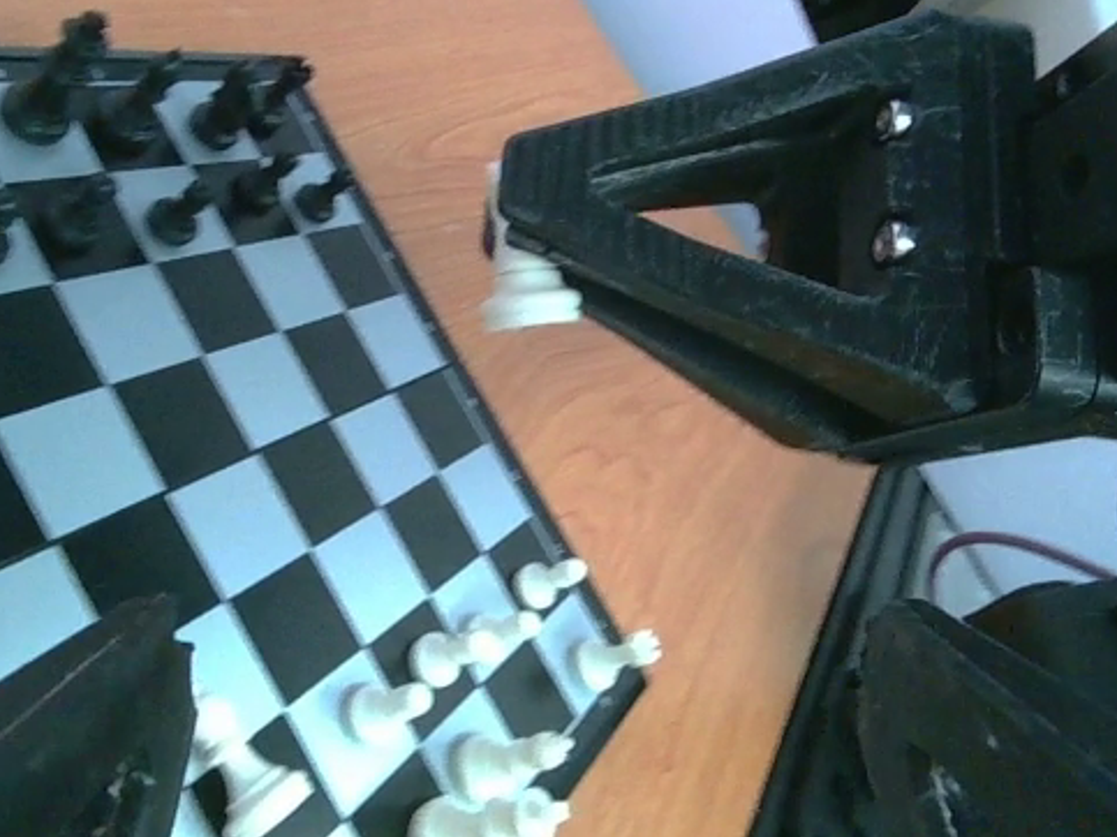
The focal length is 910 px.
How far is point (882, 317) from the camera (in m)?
0.135
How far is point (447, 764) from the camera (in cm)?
25.8
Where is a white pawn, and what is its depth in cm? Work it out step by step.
Position in the image: (602, 662)
Edges: (579, 673), (655, 635)
Span in pixels = sqrt((655 - 579)^2 + (673 - 635)^2) = 85 px
True span ≈ 3.1 cm
Depth = focal length * true span / span in pixels = 910 * 3.1 / 85 = 33.2 cm
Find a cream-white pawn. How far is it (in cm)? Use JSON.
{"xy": [454, 835], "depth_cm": 23.4}
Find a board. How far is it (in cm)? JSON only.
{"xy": [237, 421], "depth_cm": 26.2}
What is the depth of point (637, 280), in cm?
14.4
